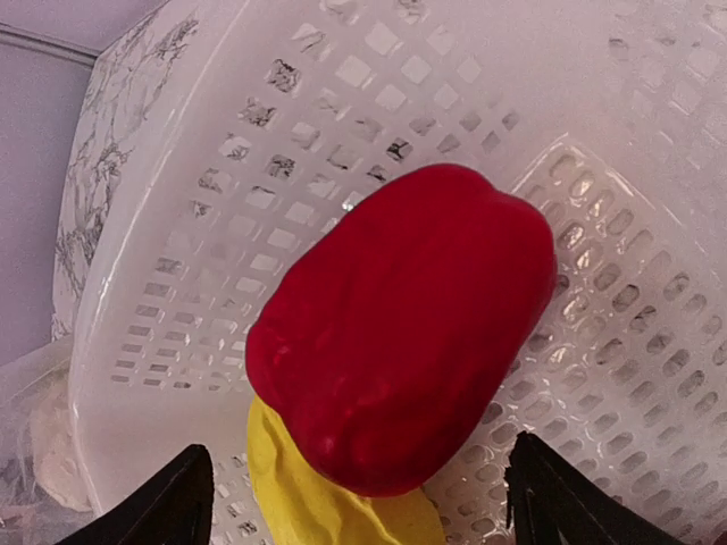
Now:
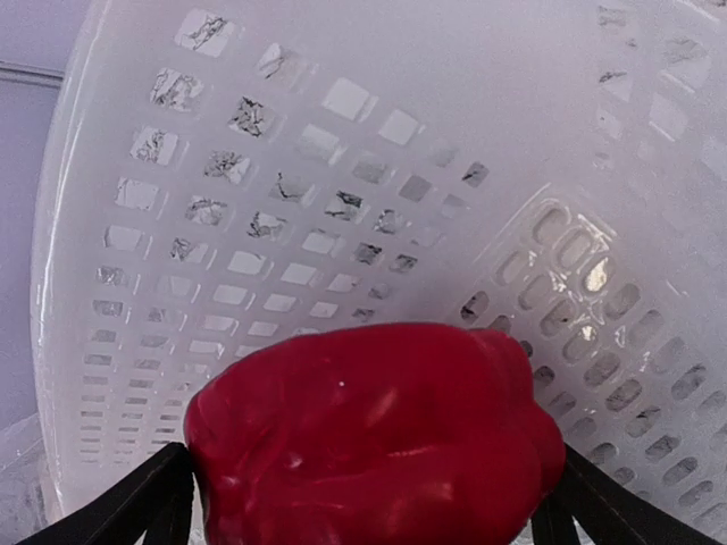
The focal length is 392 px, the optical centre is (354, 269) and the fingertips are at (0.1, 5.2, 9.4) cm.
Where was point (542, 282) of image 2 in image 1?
[558, 208]
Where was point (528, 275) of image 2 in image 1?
[547, 202]
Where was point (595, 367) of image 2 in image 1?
[601, 276]
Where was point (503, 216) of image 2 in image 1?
[527, 158]
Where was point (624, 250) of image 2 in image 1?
[621, 184]
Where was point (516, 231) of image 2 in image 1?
[536, 170]
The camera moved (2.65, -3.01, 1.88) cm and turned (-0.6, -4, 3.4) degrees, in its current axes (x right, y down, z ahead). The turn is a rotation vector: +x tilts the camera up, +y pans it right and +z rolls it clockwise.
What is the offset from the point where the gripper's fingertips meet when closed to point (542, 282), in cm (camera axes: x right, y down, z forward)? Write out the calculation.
Match in image 1: (558, 208)
Lens distortion: too large to triangulate
Estimated depth ≈ 9.7 cm
Right of the camera ≈ 5.1 cm
Down from the camera ≈ 0.3 cm
From the fingertips = (right, down, depth) − fingertips = (5.1, 0.3, 9.7) − (0.1, 5.2, 9.4) = (5.0, -4.9, 0.3) cm
Between the fingers? no
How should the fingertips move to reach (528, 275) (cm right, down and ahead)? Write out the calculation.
Match in image 1: (547, 202)
Lens distortion: too large to triangulate
Estimated depth ≈ 10.0 cm
Right of the camera ≈ 4.8 cm
Down from the camera ≈ 0.2 cm
From the fingertips = (right, down, depth) − fingertips = (4.8, 0.2, 10.0) − (0.1, 5.2, 9.4) = (4.7, -5.0, 0.6) cm
Between the fingers? no
